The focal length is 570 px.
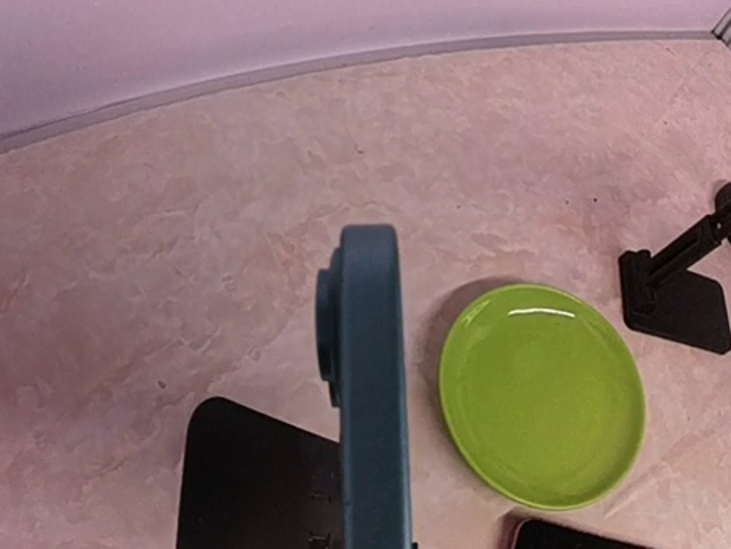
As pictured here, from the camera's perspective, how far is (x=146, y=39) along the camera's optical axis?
388 millimetres

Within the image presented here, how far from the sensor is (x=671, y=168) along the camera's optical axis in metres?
0.512

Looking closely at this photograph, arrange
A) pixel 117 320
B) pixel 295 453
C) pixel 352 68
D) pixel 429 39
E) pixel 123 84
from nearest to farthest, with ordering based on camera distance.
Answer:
pixel 295 453 → pixel 117 320 → pixel 123 84 → pixel 352 68 → pixel 429 39

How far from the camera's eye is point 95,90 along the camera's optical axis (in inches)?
15.87

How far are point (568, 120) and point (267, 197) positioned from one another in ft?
0.994

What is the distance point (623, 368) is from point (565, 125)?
0.818 feet

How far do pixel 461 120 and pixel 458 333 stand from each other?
8.22 inches

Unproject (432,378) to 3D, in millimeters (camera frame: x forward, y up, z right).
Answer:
(343, -64, 41)

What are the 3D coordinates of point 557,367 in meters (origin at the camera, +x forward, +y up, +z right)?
(0.358, -0.061, 0.128)

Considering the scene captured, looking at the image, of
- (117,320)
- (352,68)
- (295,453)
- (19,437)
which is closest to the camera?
(295,453)

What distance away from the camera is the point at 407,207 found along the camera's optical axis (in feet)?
1.332

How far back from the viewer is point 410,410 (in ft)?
1.084

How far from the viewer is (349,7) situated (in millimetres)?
460

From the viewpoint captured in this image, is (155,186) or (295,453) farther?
(155,186)

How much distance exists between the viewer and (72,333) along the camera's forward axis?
306 mm

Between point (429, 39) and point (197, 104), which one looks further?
point (429, 39)

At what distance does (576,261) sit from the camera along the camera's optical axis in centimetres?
41.8

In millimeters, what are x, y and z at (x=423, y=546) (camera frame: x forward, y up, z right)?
(290, -152, 32)

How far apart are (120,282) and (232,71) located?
0.747 feet

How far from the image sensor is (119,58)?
1.278 feet

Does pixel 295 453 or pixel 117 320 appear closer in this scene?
pixel 295 453

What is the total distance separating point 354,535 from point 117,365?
28.4 centimetres

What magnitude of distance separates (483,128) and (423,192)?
0.102 metres
